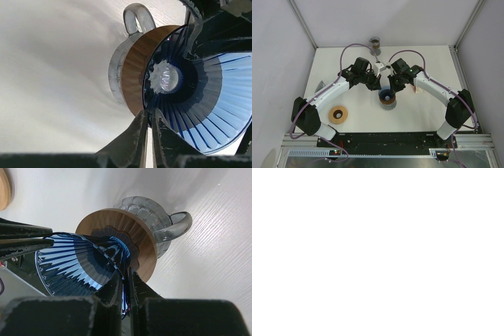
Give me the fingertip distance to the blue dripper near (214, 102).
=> 0.071 metres.
